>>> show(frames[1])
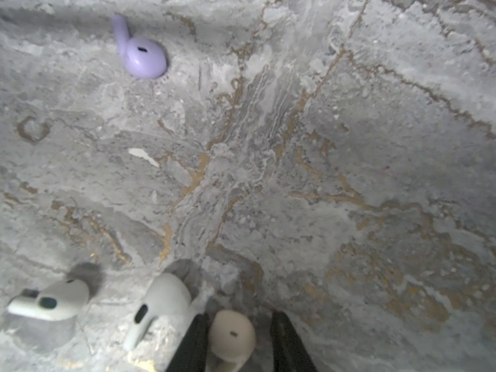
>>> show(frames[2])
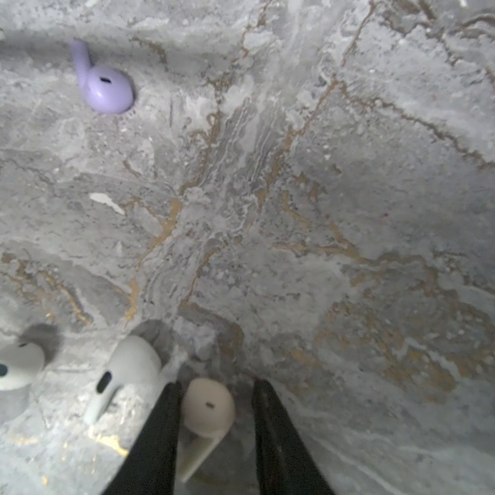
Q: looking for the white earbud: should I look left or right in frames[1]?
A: left
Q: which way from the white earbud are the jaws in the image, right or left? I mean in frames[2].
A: right
